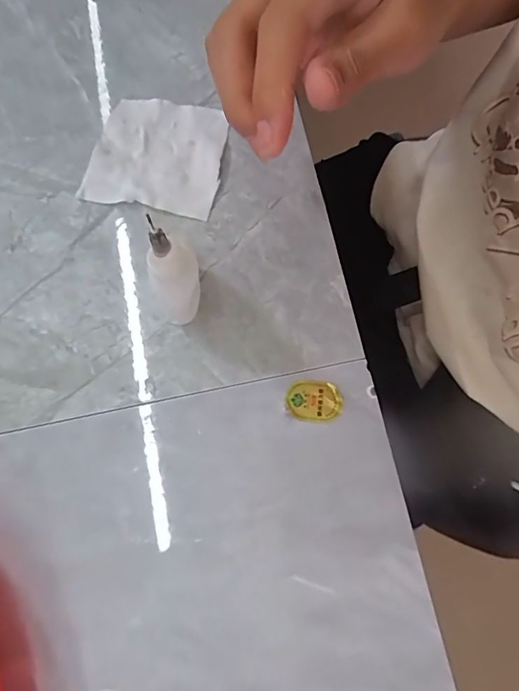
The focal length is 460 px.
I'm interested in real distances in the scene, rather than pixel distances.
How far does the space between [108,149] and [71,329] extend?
0.323ft

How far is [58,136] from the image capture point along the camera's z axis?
0.782 ft

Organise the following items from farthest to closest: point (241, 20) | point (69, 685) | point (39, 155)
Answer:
point (39, 155), point (69, 685), point (241, 20)

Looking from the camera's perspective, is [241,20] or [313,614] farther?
[313,614]

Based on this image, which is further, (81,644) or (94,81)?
(94,81)

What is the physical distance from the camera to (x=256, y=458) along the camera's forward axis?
8.93 inches

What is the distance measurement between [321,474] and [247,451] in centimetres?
3.6

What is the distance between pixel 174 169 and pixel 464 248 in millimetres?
203

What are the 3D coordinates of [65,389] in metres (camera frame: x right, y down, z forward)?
(-0.093, 0.020, 0.223)

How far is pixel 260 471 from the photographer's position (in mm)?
226

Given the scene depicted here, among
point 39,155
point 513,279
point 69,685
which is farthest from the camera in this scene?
point 513,279

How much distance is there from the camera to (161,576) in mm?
218

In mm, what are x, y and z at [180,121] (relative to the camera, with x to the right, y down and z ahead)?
(-44, -126, 242)

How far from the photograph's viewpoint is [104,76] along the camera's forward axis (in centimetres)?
24.1

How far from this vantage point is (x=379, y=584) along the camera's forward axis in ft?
0.732

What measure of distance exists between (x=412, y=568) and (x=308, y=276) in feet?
0.459

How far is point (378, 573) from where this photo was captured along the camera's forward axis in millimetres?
224

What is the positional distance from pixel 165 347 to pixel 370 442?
0.352ft

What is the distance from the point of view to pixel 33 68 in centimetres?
24.2

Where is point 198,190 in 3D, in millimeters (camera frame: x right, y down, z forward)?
(-33, -84, 238)

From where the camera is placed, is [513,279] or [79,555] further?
[513,279]

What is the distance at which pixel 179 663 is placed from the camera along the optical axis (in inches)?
8.39

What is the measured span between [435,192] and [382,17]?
189 millimetres
